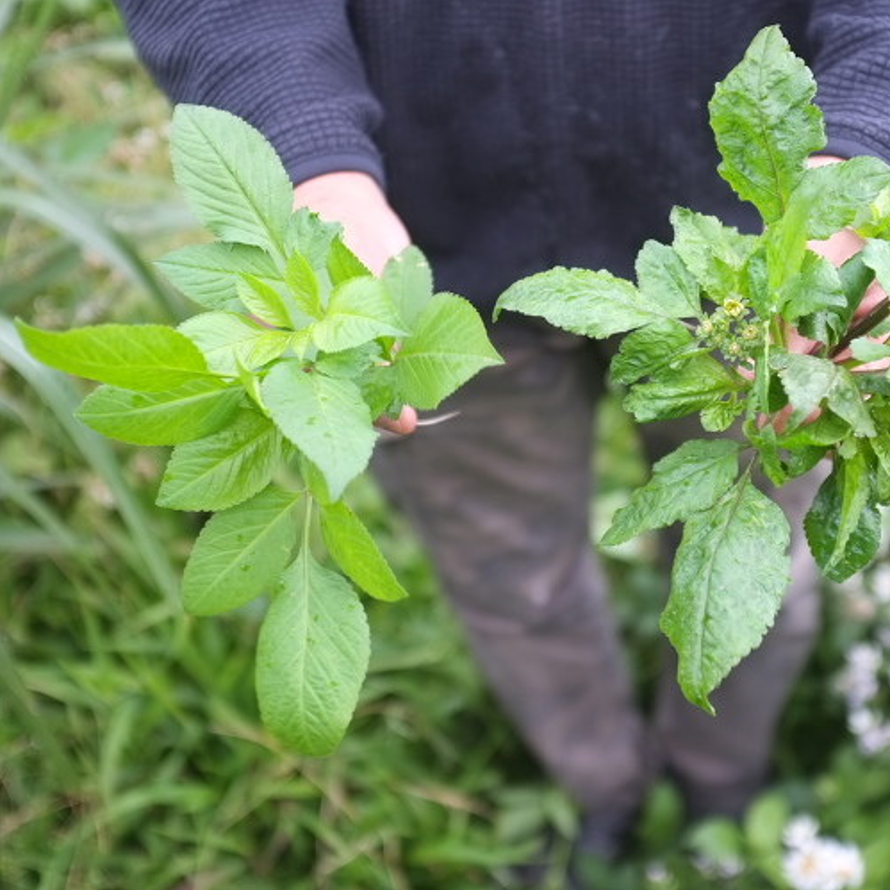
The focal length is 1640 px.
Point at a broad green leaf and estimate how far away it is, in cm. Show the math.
Position in the image: (725, 587)
Opposite edges: (689, 700), (757, 489)
Apparent size = √((757 - 689)² + (700 - 489)²) = 222 px
Actual size ≈ 11.0 cm
Depth = focal length · actual size / apparent size = 1640 · 11.0 / 222 = 81.3 cm
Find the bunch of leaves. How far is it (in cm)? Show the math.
Position in the image: (792, 364)
Opposite edges: (707, 707), (782, 38)
Apparent size = √((782 - 707)² + (707 - 38)²) = 673 px
Actual size ≈ 34.0 cm
Depth = focal length · actual size / apparent size = 1640 · 34.0 / 673 = 82.9 cm
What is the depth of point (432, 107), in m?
1.140
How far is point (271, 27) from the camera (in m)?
1.015
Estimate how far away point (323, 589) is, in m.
0.843
